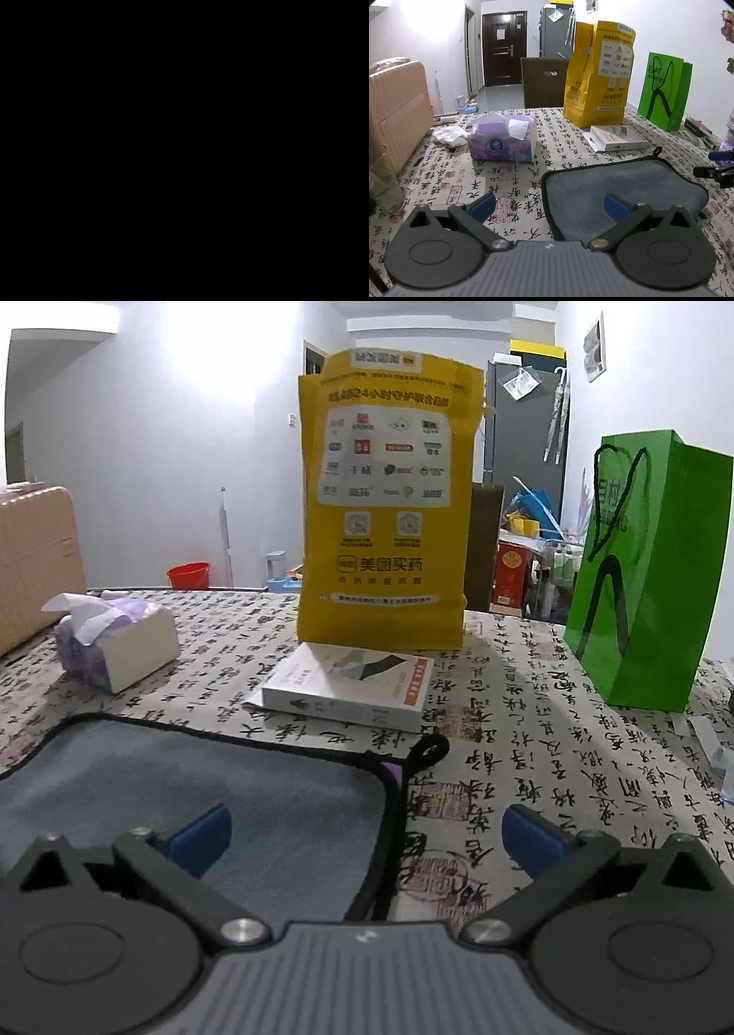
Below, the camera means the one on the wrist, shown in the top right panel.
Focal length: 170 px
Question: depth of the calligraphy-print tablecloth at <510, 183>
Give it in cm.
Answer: About 29.1 centimeters from the camera.

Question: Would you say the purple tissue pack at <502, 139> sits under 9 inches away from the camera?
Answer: no

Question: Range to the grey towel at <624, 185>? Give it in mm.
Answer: Close to 270 millimeters.

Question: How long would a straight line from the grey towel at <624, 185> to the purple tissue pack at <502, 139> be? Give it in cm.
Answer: About 23.4 centimeters.

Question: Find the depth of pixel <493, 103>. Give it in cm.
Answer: The depth is 293.7 centimeters.

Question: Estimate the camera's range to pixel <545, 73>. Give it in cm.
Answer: The camera is 106.1 centimeters from pixel <545, 73>.

